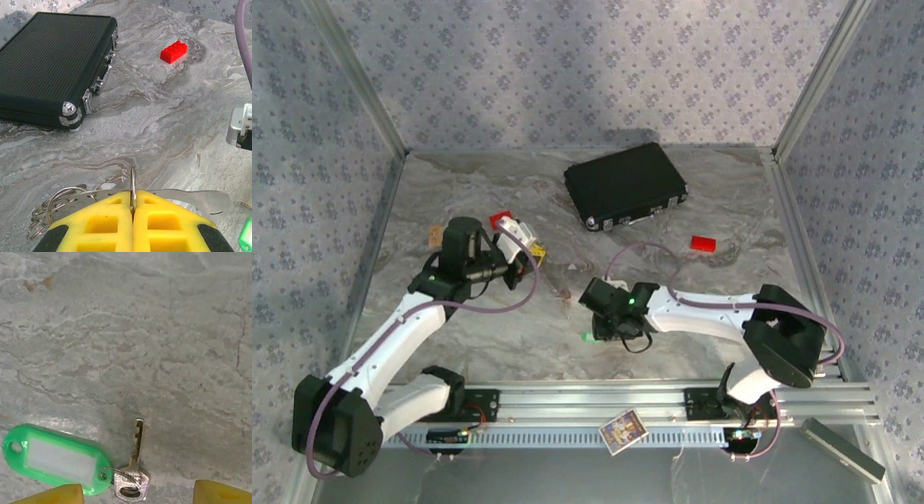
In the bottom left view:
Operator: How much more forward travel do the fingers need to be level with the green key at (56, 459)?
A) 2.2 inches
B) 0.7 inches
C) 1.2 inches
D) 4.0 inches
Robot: C)
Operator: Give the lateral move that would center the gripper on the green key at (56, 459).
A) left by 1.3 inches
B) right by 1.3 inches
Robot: A)
